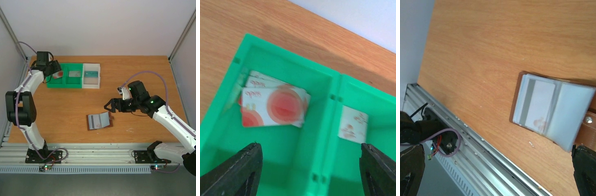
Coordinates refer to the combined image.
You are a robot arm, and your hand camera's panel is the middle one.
**Where's the credit cards near (x=272, y=107) relative to the claw, left or right?**
Left.

**how far do the fingers have to go forward to get to the credit cards near (x=272, y=107)**
About 13.1 cm.

